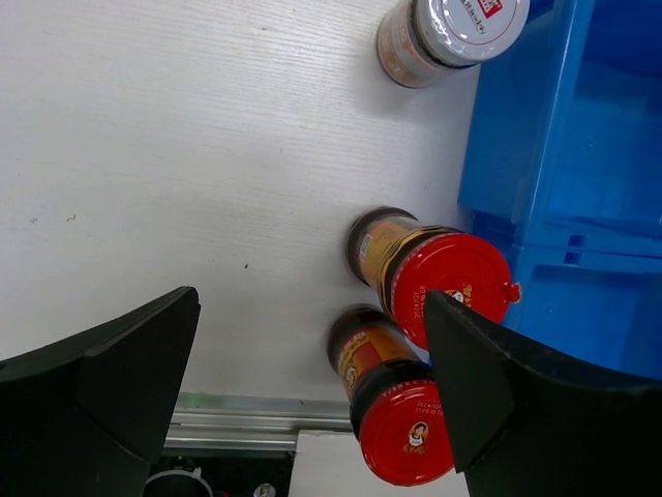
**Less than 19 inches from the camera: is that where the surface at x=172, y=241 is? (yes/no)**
Yes.

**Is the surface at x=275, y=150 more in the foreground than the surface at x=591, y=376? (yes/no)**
No.

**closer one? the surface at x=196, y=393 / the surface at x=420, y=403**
The surface at x=420, y=403.

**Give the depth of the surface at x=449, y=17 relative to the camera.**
8.6 inches.

